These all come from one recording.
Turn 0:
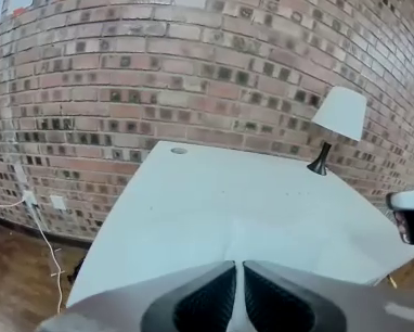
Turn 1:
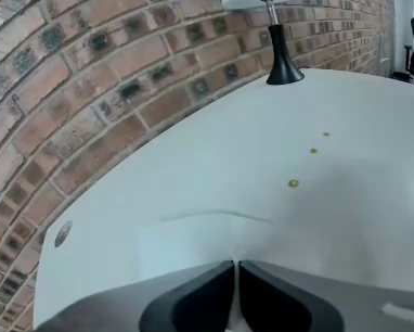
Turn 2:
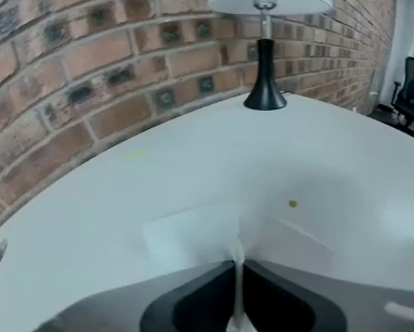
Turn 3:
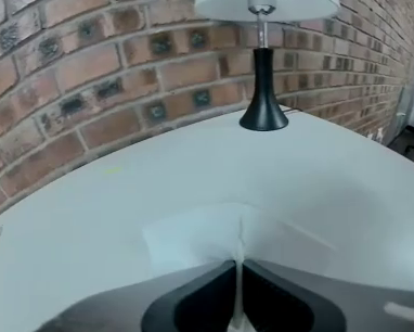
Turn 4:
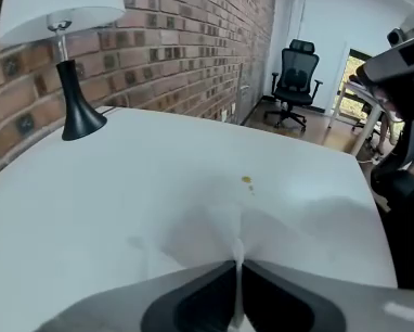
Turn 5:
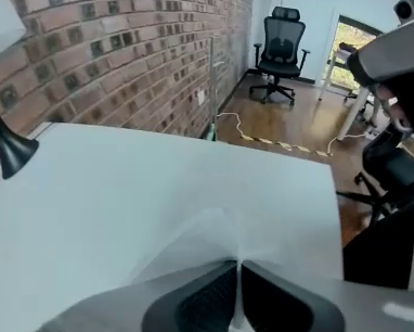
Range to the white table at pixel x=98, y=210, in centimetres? 14.8
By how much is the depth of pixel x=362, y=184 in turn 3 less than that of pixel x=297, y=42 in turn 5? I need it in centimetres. 151.4
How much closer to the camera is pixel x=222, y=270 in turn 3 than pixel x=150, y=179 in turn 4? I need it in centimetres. 9.4
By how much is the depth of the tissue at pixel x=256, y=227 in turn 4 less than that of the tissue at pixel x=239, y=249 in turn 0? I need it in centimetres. 11.5
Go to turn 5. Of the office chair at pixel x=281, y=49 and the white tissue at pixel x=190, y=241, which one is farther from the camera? office chair
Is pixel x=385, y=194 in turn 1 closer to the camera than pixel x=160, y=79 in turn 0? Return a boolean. true
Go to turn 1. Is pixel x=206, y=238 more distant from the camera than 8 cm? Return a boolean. true
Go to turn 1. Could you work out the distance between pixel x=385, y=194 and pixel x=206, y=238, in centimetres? 16.0
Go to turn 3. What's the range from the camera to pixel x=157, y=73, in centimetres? 29.2
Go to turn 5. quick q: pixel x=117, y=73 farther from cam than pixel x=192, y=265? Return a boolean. true
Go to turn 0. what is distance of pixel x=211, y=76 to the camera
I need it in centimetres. 57.6
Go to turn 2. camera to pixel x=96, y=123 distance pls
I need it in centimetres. 28.2
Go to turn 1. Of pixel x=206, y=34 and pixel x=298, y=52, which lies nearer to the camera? pixel x=206, y=34
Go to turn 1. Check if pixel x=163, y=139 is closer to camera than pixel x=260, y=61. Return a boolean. true
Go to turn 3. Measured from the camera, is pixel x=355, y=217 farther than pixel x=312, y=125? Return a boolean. false
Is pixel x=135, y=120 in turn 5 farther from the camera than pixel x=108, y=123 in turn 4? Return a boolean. true
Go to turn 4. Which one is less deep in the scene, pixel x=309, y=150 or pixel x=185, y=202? pixel x=185, y=202
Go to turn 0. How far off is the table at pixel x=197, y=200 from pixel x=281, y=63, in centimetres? 60.1
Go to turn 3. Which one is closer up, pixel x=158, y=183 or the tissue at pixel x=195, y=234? tissue at pixel x=195, y=234
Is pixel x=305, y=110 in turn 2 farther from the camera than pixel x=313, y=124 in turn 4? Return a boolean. false
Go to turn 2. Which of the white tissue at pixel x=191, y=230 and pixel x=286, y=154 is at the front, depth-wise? white tissue at pixel x=191, y=230
